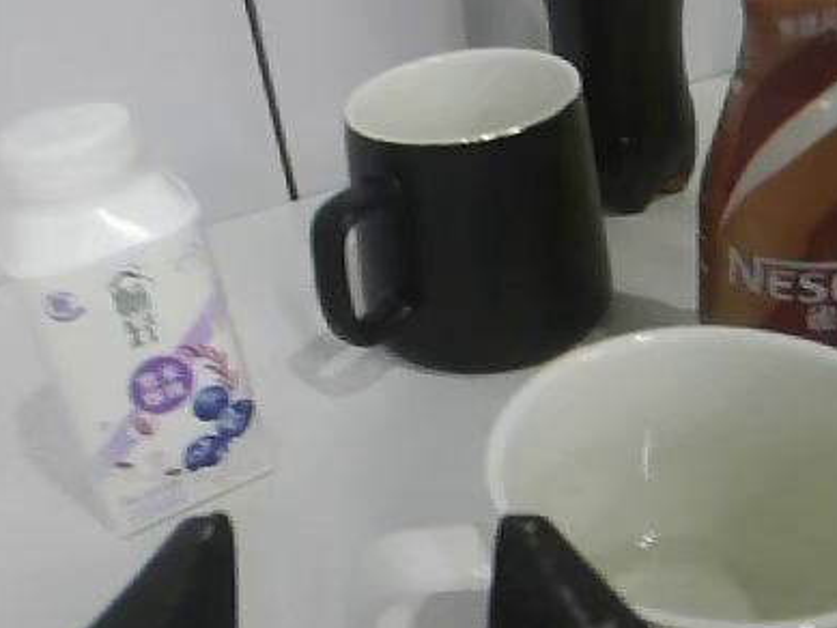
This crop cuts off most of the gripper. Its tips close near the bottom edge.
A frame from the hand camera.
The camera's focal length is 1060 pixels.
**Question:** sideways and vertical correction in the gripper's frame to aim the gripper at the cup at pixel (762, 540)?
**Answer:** Right 90 millimetres, down 54 millimetres.

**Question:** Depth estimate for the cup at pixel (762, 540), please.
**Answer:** 231 millimetres.

